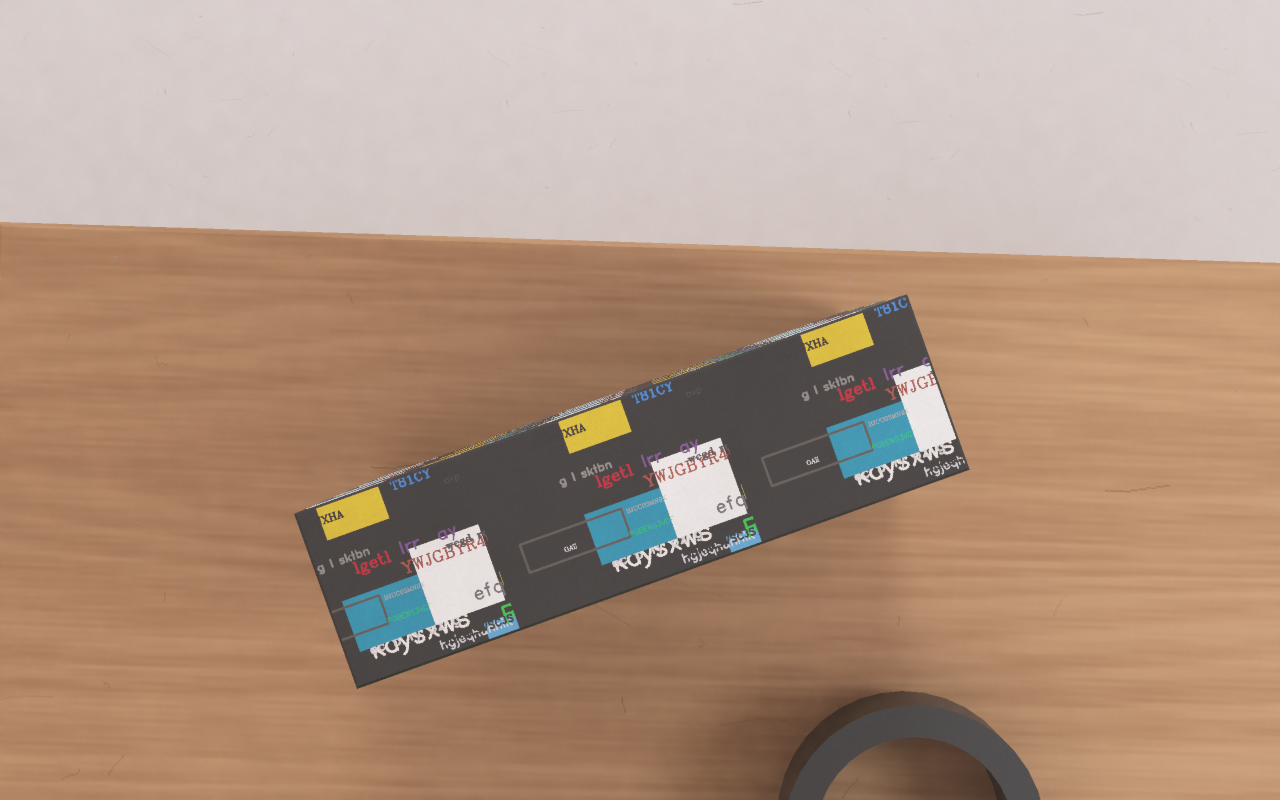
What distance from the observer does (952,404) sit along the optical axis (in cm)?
112.9

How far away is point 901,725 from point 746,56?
83.9 centimetres

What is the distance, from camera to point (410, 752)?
44.49 inches

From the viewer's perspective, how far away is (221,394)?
1128 millimetres

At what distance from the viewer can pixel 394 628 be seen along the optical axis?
0.858 metres

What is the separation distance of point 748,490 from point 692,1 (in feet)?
3.371

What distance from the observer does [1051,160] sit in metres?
1.845

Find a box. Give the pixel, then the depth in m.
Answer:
(631, 489), 0.857 m

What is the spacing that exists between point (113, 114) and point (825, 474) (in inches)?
42.72

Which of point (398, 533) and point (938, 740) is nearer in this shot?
point (398, 533)

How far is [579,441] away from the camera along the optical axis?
857 mm

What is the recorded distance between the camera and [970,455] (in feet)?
3.704

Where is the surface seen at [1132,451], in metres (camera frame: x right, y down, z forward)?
(0.196, 0.021, 1.129)

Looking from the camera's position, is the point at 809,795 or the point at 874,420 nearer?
the point at 874,420

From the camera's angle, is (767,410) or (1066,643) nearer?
(767,410)

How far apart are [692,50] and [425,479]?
40.29 inches

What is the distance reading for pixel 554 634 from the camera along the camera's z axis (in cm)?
113.0

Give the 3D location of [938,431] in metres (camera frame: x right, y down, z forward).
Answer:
(0.090, 0.010, 0.857)
